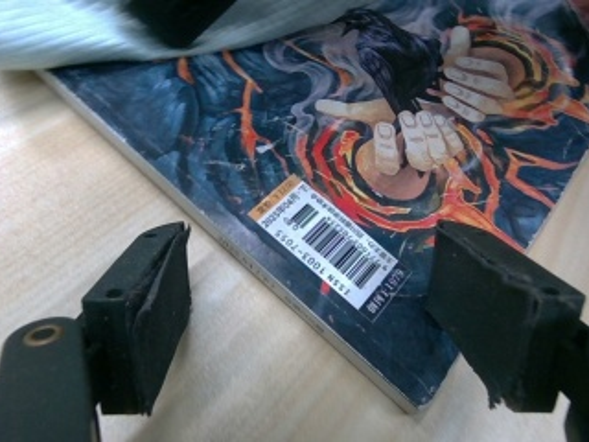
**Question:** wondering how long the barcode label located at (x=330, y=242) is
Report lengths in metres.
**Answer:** 0.041 meters or so.

